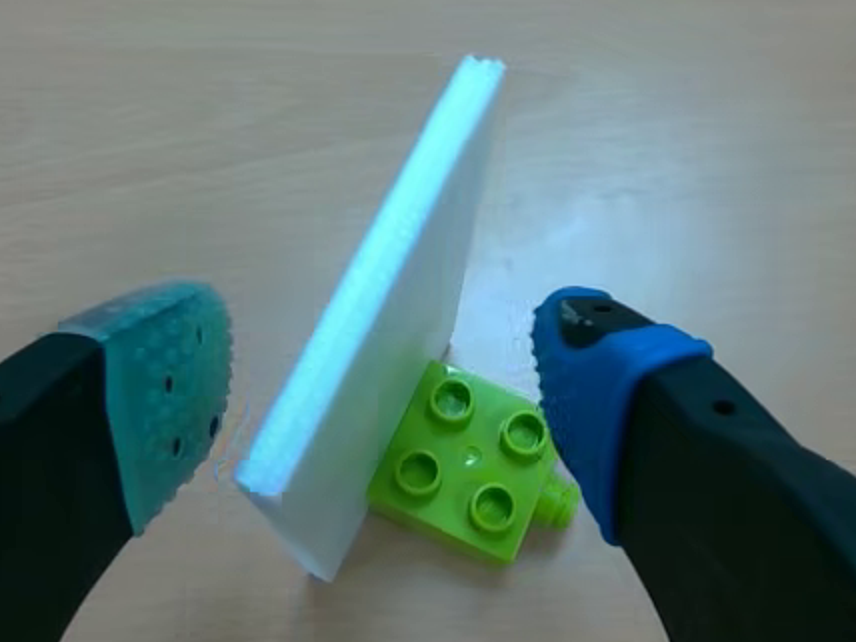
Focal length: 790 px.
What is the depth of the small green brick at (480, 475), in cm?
15.9
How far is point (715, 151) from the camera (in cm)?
22.0
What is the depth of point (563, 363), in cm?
12.6
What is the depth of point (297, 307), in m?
0.196
